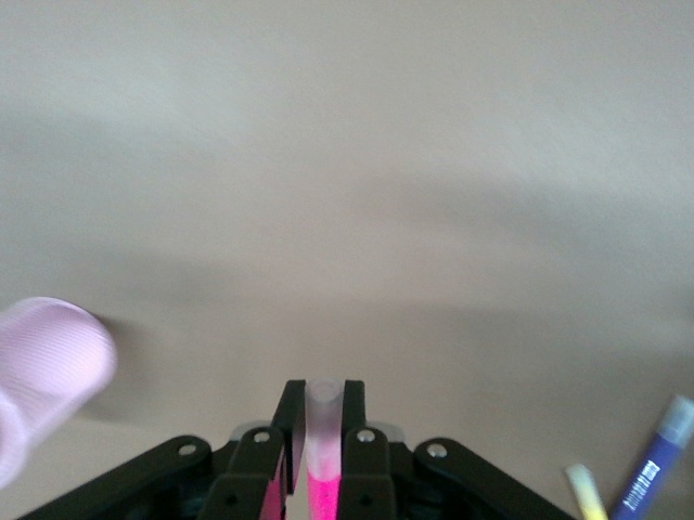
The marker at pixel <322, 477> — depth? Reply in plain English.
The camera sees the marker at pixel <322, 477> at a depth of 154 mm.
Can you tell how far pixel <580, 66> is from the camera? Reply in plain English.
Seen from the camera, pixel <580, 66> lies at a depth of 264 mm.
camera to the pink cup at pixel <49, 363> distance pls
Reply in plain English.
The camera sees the pink cup at pixel <49, 363> at a depth of 267 mm.
